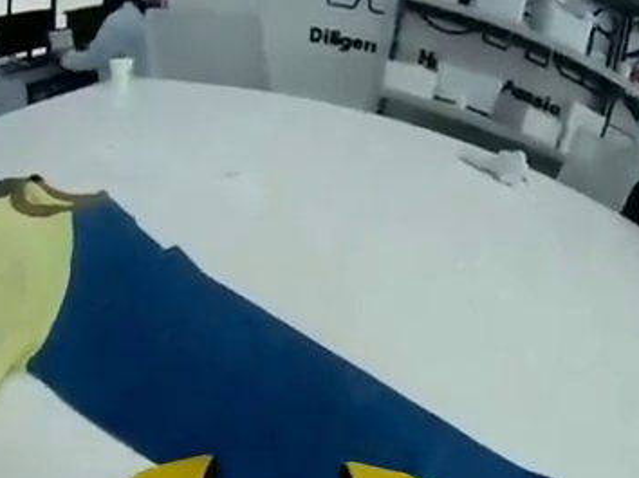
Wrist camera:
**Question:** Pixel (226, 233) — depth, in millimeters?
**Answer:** approximately 330 millimetres

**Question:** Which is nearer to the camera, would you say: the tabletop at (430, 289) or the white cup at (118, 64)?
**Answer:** the tabletop

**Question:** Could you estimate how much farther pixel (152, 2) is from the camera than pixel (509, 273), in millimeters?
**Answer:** approximately 1717 millimetres

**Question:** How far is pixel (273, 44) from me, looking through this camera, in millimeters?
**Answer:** approximately 2424 millimetres

